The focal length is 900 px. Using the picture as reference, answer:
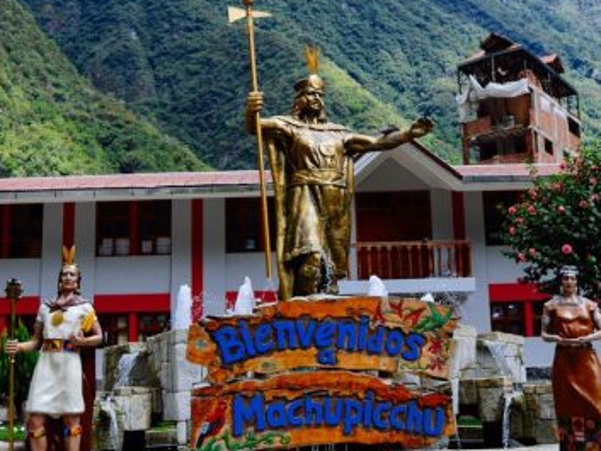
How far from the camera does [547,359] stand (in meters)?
22.6

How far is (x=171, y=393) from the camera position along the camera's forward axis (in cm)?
1270

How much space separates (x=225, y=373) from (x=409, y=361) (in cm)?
169

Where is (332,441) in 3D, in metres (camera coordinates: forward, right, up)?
(8.08, 0.29, -1.91)

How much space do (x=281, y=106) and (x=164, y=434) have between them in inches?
2077

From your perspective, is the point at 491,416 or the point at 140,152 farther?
the point at 140,152

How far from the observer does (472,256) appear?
23213 mm

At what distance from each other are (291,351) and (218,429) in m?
0.94

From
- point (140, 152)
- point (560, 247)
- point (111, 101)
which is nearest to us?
point (560, 247)

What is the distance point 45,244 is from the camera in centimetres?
2394

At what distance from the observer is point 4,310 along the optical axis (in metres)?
23.6

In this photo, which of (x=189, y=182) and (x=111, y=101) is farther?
(x=111, y=101)

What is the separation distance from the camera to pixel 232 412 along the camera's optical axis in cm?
814

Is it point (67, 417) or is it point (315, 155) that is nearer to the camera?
point (67, 417)

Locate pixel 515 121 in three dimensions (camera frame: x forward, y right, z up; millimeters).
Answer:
(57881, 13955, 6746)

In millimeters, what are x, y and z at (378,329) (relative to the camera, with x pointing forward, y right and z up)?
(8348, 724, -956)

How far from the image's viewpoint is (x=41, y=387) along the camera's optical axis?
799cm

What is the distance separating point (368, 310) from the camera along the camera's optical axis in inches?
328

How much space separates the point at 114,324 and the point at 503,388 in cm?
1356

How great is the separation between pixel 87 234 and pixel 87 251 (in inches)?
18.2

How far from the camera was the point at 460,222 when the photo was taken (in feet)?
76.9

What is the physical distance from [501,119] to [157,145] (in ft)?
74.0

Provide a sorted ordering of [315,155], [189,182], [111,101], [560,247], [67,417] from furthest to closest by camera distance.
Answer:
[111,101] → [189,182] → [560,247] → [315,155] → [67,417]
